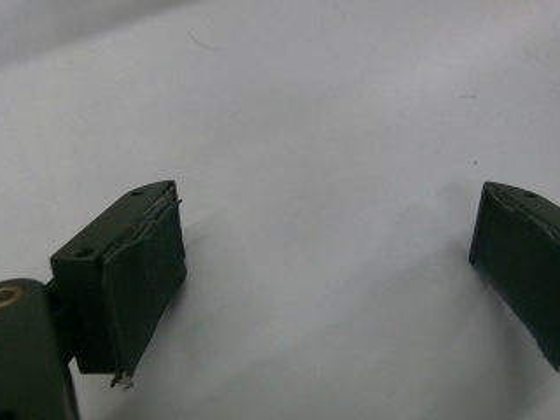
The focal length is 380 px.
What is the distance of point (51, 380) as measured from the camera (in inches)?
1.87

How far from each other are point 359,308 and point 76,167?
9.4 cm

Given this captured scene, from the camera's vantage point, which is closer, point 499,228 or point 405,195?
point 499,228

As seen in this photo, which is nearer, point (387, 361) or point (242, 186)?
point (387, 361)

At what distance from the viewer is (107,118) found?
12.7 centimetres

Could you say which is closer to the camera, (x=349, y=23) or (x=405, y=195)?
(x=405, y=195)

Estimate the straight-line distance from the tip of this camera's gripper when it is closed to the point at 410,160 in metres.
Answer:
0.033

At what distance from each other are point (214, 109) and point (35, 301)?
0.275 ft

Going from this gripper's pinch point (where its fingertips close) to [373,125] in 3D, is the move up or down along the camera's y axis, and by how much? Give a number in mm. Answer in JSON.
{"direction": "up", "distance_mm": 34}

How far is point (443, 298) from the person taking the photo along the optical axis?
0.098 m

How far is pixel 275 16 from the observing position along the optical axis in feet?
0.487

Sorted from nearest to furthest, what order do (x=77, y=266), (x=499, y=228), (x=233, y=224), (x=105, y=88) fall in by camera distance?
(x=77, y=266) < (x=499, y=228) < (x=233, y=224) < (x=105, y=88)

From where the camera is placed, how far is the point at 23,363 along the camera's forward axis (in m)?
0.050

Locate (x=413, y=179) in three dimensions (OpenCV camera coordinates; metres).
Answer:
(0.041, -0.009, 0.114)

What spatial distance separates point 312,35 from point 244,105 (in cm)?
4.2

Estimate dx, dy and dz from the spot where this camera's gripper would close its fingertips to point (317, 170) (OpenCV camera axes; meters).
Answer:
(-0.006, -0.019, 0.004)

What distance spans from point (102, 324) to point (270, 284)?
0.045 meters

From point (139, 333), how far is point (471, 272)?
8.4 centimetres

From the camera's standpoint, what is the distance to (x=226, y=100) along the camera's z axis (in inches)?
5.09

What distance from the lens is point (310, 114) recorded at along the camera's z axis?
126 millimetres

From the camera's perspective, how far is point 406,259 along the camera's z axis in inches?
4.05

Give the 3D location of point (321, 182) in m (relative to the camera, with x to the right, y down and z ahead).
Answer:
(0.013, -0.008, 0.114)

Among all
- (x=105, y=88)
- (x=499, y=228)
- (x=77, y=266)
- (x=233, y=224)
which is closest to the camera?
(x=77, y=266)

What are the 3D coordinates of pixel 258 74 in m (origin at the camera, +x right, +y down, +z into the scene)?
(-0.008, -0.048, 0.135)

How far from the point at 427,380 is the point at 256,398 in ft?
0.136

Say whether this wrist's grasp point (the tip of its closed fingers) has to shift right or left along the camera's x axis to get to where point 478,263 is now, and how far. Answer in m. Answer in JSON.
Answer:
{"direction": "right", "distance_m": 0.035}

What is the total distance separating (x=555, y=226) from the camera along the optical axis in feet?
0.227
